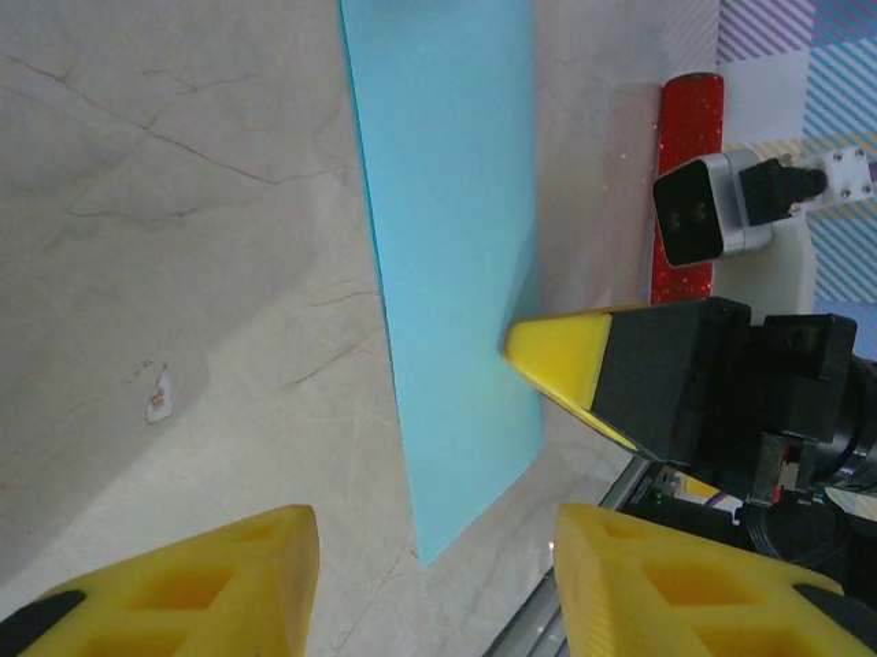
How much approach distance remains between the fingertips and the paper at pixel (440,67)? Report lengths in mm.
126 millimeters

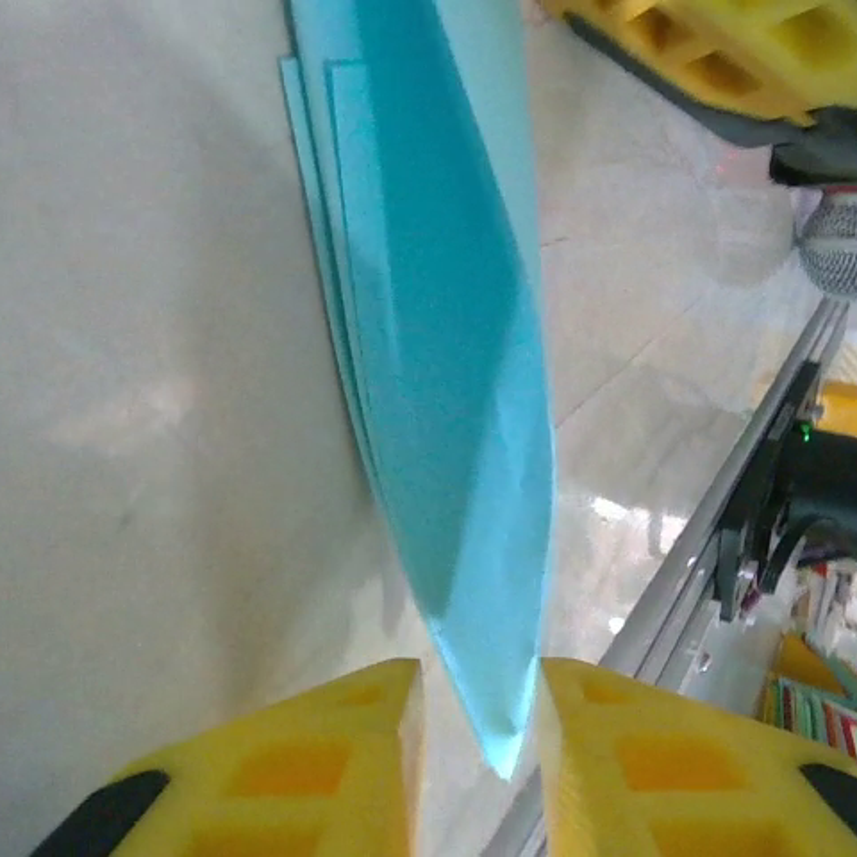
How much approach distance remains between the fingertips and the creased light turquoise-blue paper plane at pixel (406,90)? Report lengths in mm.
14 millimeters

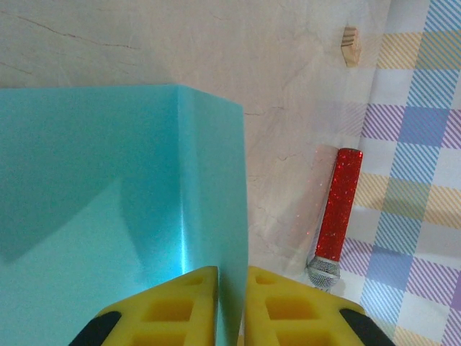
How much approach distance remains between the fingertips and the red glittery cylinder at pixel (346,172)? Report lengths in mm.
349 millimeters

